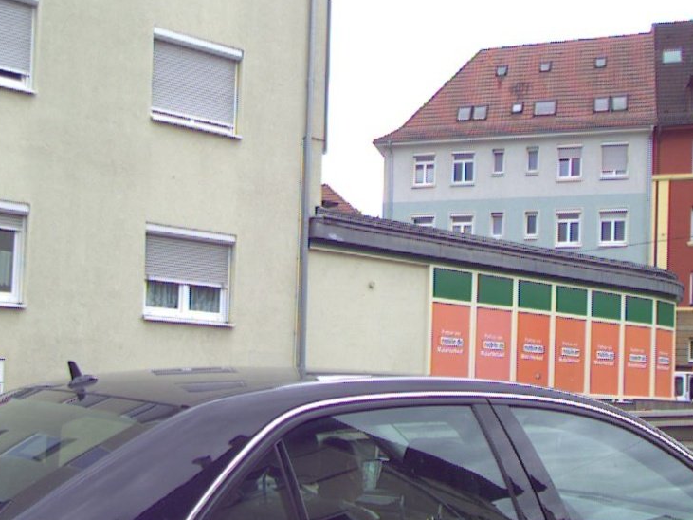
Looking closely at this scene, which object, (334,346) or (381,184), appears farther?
(381,184)

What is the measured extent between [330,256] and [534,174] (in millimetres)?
38275

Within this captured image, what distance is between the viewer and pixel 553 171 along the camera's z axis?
2087 inches

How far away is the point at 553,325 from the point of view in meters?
20.1

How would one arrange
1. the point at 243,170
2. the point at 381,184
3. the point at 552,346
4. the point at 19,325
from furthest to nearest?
the point at 381,184
the point at 552,346
the point at 243,170
the point at 19,325

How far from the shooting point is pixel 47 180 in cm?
1299

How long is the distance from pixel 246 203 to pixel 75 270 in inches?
128

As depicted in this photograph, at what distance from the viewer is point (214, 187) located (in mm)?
14839

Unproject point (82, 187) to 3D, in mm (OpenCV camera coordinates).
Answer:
(-3814, -1027, 13328)

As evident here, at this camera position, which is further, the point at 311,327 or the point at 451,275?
the point at 451,275

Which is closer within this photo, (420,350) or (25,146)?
(25,146)

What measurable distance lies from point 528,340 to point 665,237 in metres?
34.2

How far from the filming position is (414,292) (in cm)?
1756

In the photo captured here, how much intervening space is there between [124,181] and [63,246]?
139 centimetres

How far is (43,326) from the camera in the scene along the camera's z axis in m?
12.8

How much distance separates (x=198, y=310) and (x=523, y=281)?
7661 millimetres

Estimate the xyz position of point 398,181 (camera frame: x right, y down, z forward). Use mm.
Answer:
(2846, -4195, 54728)

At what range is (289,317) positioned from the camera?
15.6m

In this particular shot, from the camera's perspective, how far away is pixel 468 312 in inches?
724

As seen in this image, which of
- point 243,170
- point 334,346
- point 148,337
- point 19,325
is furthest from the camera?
point 334,346

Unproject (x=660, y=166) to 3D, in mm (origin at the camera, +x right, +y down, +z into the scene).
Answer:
(15972, -4476, 51670)

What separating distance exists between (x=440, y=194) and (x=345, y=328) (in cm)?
3828

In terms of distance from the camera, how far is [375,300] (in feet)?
55.6
